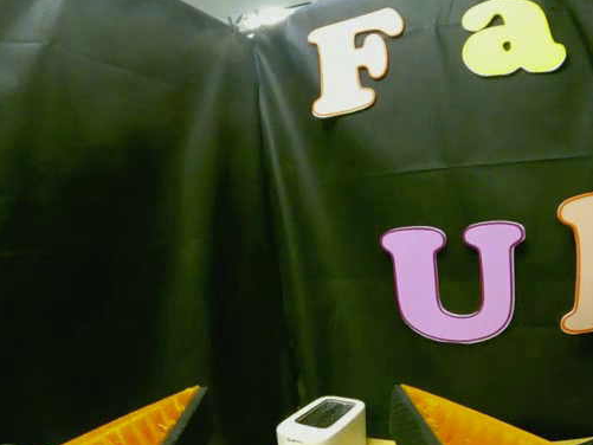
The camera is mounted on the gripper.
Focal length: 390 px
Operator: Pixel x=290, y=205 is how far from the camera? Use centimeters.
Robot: The depth is 97.9 cm.
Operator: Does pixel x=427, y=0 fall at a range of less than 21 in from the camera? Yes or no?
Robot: no
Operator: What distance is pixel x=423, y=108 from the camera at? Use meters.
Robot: 0.771 m from the camera.
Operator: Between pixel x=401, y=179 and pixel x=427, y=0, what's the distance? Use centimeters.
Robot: About 52.7 cm, straight-line.
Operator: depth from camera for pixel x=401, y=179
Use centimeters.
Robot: I'd say 80.7 cm.
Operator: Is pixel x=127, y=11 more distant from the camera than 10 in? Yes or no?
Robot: yes
